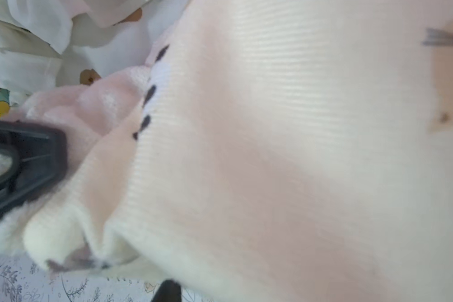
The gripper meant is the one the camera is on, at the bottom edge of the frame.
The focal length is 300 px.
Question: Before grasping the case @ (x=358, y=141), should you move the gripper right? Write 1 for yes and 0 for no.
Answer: 1

